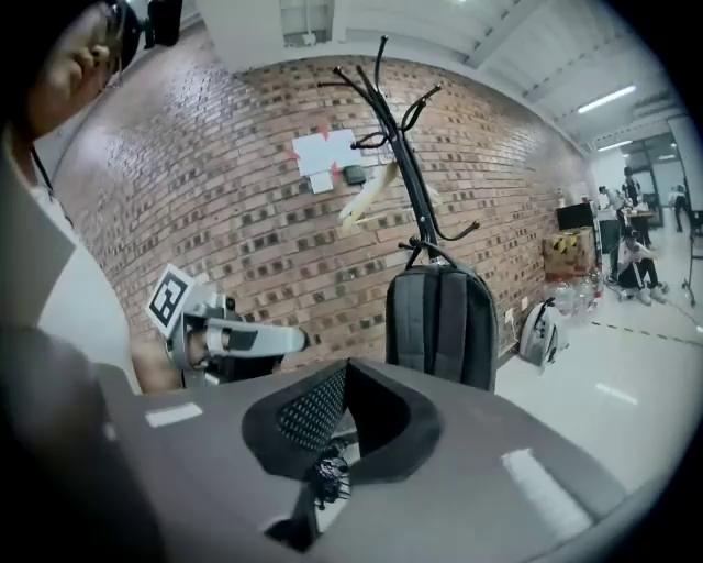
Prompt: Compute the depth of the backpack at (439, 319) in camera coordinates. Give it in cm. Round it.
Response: 34 centimeters.

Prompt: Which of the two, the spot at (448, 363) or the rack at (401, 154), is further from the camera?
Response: The rack at (401, 154).

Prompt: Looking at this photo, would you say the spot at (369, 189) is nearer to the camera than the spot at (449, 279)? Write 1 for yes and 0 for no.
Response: 0

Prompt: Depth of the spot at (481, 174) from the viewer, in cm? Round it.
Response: 79 centimeters.

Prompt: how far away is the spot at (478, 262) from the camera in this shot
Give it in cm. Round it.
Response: 83 centimeters.

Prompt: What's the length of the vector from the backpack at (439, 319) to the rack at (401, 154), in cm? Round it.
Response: 45 centimeters.

